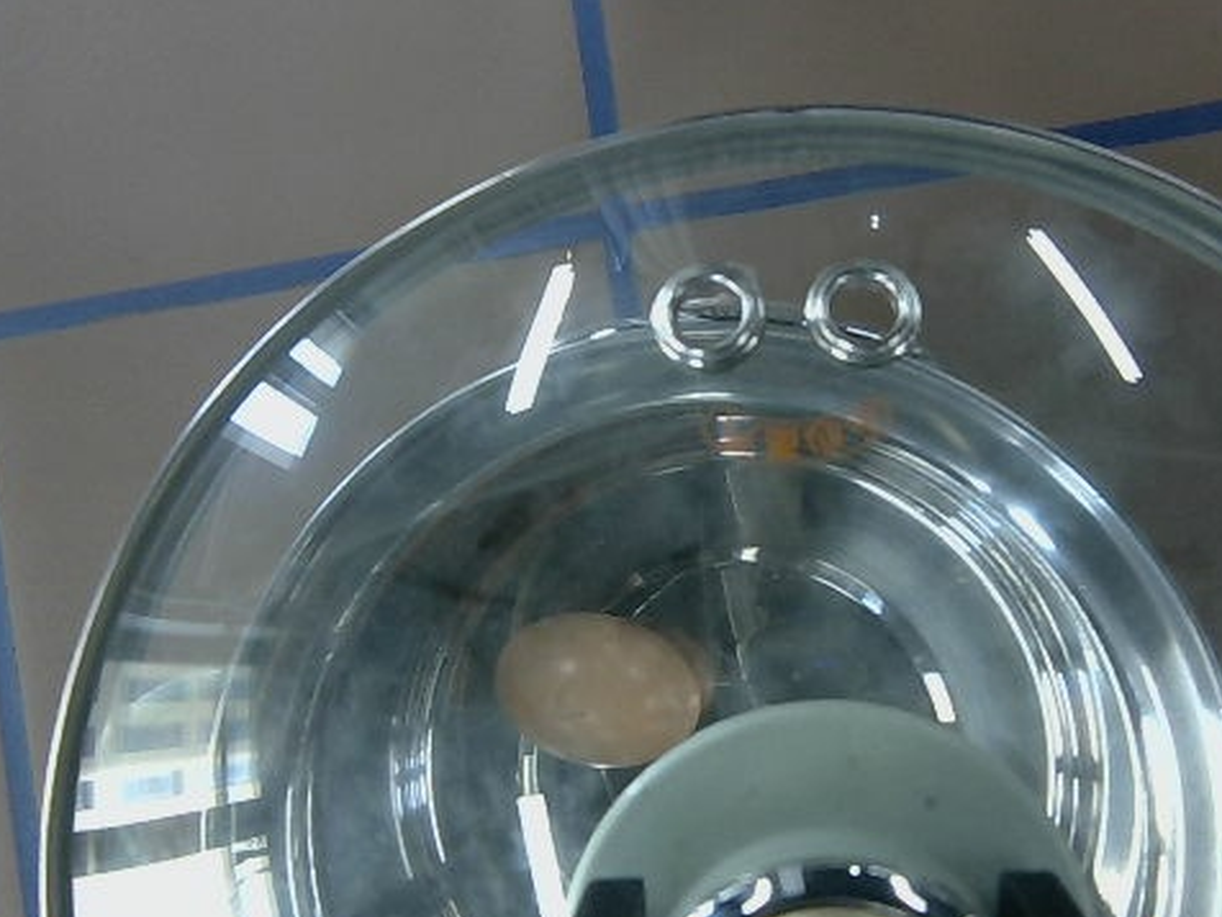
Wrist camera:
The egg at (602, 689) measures 4 centimeters across.
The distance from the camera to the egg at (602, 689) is 30 centimeters.
